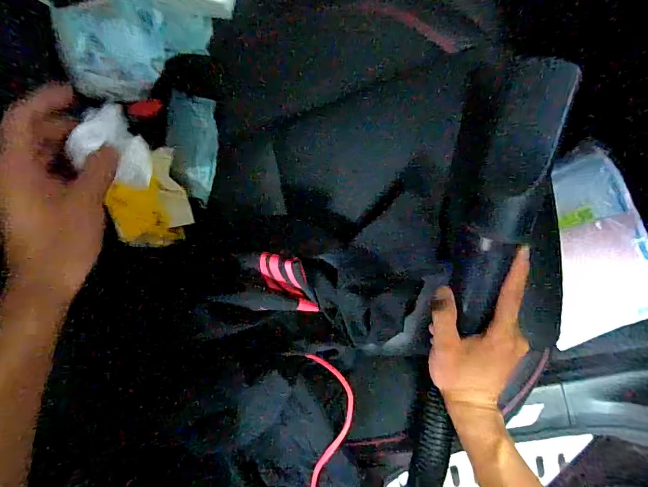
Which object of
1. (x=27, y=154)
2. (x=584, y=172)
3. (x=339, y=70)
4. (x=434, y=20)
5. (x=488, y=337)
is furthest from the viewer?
(x=584, y=172)

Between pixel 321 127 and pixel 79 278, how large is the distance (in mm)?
310

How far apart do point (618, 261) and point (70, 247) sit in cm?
79.8

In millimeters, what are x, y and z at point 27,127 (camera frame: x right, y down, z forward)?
(-198, -77, 261)

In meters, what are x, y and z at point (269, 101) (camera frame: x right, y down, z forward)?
(-0.067, -0.175, 0.489)

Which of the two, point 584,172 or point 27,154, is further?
point 584,172

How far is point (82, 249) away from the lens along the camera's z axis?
0.28 m

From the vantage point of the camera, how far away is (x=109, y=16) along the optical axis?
0.43 meters

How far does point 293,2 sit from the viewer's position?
45.9cm

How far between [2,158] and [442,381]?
392 mm

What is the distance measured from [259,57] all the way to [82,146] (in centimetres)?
26.4

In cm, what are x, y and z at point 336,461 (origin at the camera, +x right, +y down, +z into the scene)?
(1.4, 24.7, 45.0)

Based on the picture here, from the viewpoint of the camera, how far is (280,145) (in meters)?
0.50

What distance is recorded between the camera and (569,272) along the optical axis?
72.4 cm

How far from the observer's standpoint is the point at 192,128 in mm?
491

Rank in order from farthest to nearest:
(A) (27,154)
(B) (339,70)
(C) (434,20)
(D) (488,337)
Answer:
1. (B) (339,70)
2. (C) (434,20)
3. (D) (488,337)
4. (A) (27,154)

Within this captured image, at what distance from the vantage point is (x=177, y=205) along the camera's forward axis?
49.2cm

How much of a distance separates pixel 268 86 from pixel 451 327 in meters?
0.35

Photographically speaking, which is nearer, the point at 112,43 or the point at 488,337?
the point at 488,337

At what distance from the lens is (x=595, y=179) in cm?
66.4

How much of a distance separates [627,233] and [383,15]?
0.55m

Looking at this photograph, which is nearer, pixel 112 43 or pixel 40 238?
pixel 40 238

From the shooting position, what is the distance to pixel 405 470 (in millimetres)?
430
